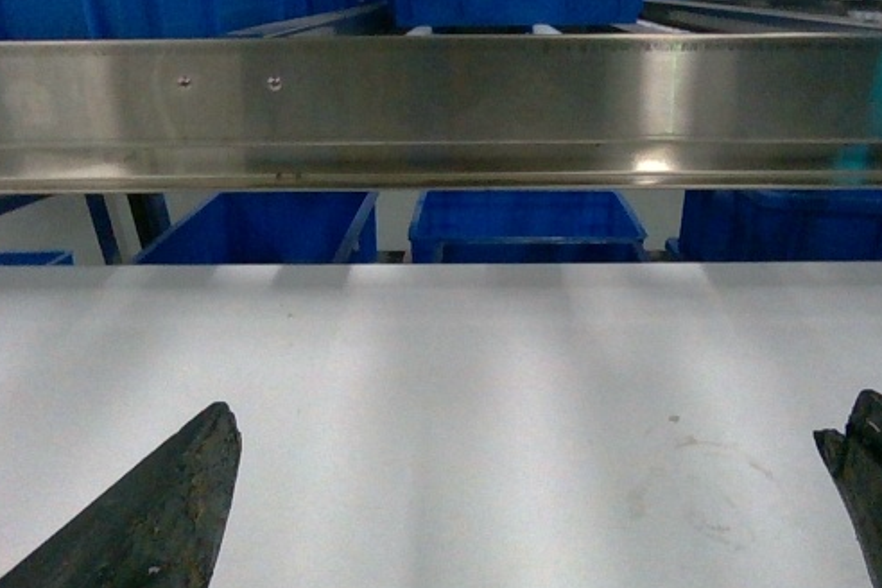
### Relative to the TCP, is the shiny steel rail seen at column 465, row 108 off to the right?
No.

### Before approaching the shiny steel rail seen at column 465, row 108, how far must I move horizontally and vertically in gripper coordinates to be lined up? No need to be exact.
Left 0.02 m, then down 0.08 m.

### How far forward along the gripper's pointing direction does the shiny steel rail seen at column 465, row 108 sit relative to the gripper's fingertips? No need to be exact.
0.38 m.

